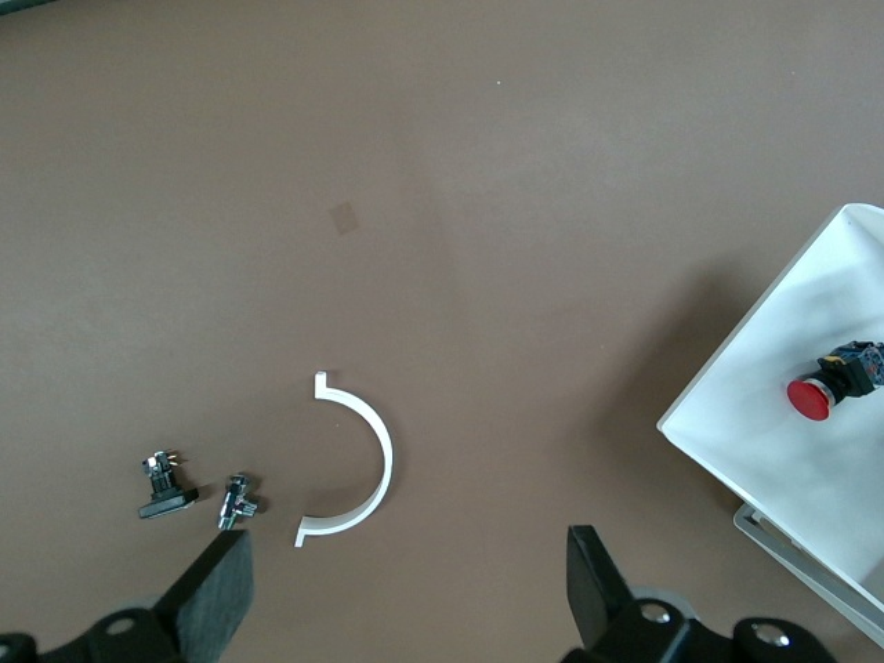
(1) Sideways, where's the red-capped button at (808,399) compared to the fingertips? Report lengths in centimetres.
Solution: right: 31.6
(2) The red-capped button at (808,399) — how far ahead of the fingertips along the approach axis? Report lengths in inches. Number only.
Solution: 11.2
